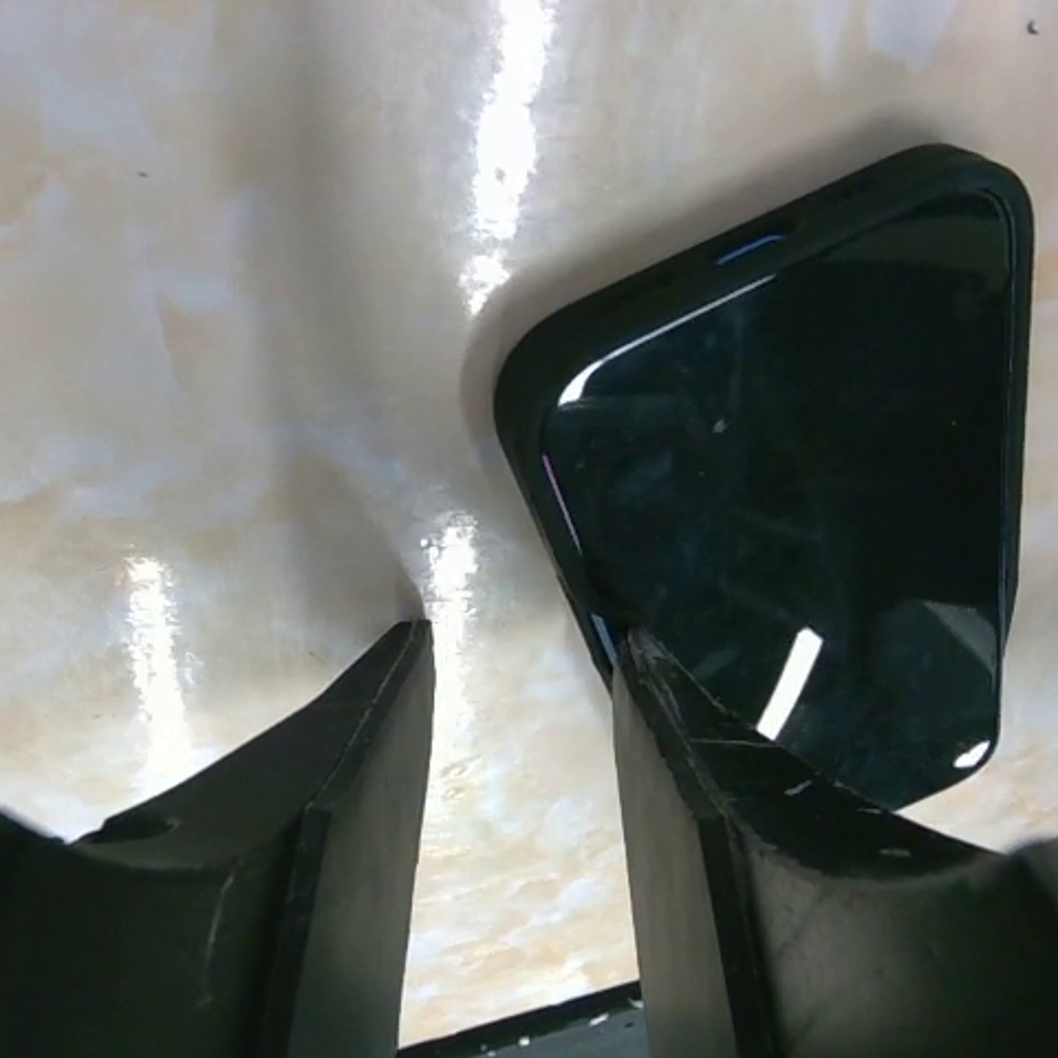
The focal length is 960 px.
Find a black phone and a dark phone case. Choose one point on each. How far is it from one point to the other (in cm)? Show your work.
Black phone: at (763, 406), depth ≈ 13.0 cm
Dark phone case: at (937, 170), depth ≈ 11.9 cm
Difference across the image ≈ 3.4 cm
Depth difference = 13.0 − 11.9 = 1.1 cm
Distance = √(difference across the image² + depth difference²) = √(3.4² + 1.1²) = 3.6 cm
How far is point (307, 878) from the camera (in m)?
0.064
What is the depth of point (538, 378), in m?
0.119
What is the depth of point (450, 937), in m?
0.217
